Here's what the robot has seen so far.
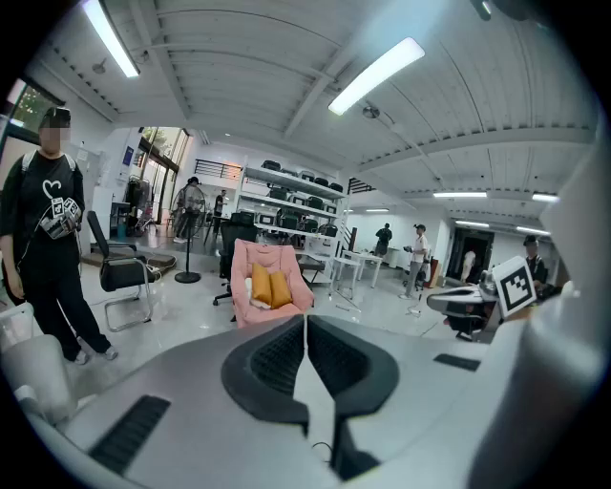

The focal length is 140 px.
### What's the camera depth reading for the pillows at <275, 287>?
1.23 m

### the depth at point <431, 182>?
2.86 m

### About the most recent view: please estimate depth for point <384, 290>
3.21 m

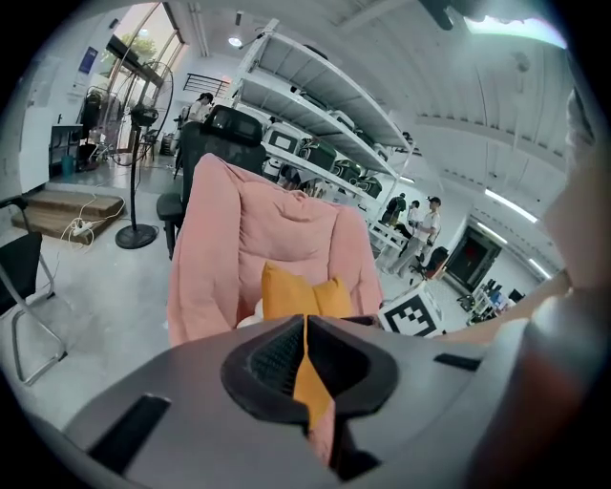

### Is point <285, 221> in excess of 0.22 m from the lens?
yes

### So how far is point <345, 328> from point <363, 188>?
1.87 m

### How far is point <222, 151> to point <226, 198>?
0.62 m

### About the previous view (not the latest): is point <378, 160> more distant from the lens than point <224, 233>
yes

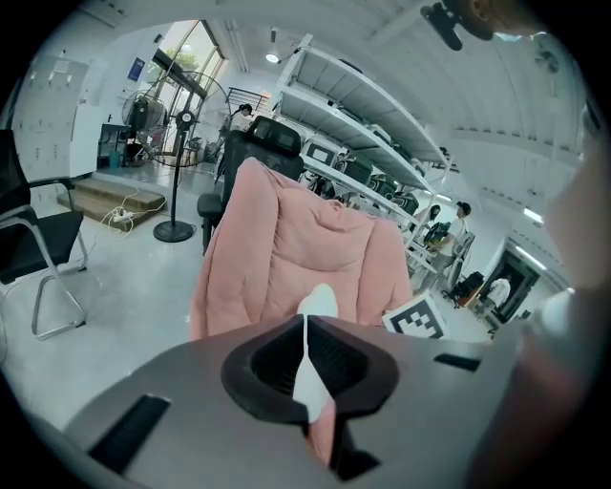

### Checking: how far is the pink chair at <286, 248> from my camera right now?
0.40 m

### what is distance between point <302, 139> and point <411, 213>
1.50 m

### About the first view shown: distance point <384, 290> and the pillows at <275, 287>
3.08 m

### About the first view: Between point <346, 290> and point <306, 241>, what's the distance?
1.36 m

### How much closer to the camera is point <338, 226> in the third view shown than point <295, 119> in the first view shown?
1.39 m

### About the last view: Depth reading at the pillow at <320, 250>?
0.43 m

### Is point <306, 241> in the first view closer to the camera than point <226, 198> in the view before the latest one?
no

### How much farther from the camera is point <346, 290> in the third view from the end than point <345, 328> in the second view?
2.82 m

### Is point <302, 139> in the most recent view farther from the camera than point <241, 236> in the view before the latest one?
yes

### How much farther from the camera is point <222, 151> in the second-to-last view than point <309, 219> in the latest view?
0.27 m

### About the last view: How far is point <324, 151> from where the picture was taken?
1.15 m

